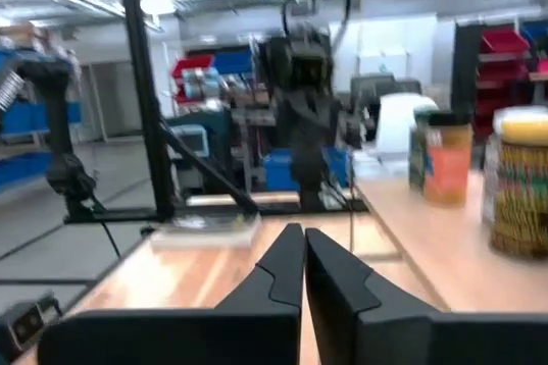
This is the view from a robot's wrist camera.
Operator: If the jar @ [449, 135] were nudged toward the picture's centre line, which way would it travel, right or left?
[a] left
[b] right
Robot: a
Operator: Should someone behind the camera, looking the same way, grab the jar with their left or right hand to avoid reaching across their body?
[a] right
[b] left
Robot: a
